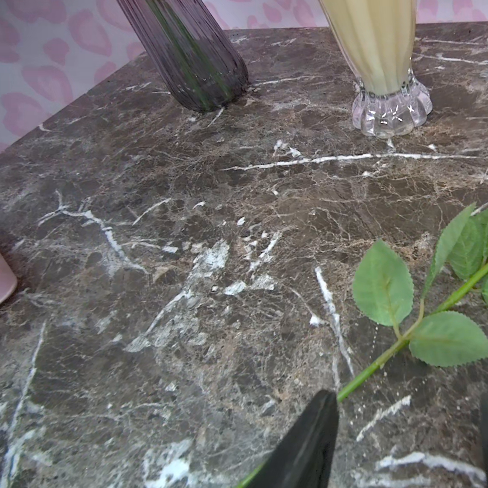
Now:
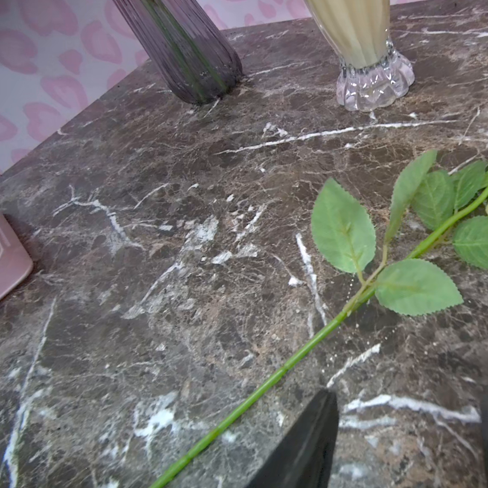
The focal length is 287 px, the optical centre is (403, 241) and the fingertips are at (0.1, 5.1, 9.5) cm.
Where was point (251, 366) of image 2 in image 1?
[273, 413]
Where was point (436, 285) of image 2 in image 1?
[468, 337]
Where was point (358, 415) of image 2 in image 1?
[391, 474]
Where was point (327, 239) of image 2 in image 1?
[366, 293]
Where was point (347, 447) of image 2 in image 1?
out of view
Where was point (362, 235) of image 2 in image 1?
[401, 289]
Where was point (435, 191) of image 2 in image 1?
[467, 240]
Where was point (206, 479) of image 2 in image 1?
out of view
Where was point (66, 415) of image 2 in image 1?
[64, 462]
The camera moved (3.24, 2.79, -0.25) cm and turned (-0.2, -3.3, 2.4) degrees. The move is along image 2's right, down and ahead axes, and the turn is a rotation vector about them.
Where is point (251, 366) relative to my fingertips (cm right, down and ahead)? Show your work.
Match in image 1: (273, 413)
Lens distortion: small
With the camera's turn undone = (273, 413) rotated by (0.2, 3.3, -2.4) degrees = (300, 413)
Shift in x = 300 − 251 = 49 px
Pixels from centre = 300 − 403 = -103 px
Depth = (focal length × move right − pixels from centre × move ahead) ÷ shift = (287 × 3.24 − (-103) × (-0.25)) ÷ 49 = (929.88 − 25.75) ÷ 49 = 904.13 ÷ 49 = 18.5 cm
Right of the camera ≈ -9.9 cm
Down from the camera ≈ 7.4 cm
From the fingertips = (right, down, depth) − fingertips = (-9.9, 7.4, 18.5) − (0.1, 5.1, 9.5) = (-10.0, 2.3, 9.0) cm
Between the fingers? no
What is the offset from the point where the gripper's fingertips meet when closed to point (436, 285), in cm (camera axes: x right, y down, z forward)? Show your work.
Match in image 1: (468, 337)
Lens distortion: small
With the camera's turn undone = (468, 337) rotated by (0.2, 3.3, -2.4) degrees = (490, 334)
Shift in x = 490 − 436 = 54 px
Pixels from centre = 490 − 403 = 87 px
Depth = (focal length × move right − pixels from centre × move ahead) ÷ shift = (287 × 3.24 − 87 × (-0.25)) ÷ 54 = (929.88 − (-21.75)) ÷ 54 = 951.63 ÷ 54 = 17.6 cm
Right of the camera ≈ 2.0 cm
Down from the camera ≈ 2.5 cm
From the fingertips = (right, down, depth) − fingertips = (2.0, 2.5, 17.6) − (0.1, 5.1, 9.5) = (1.9, -2.6, 8.1) cm
Between the fingers? no
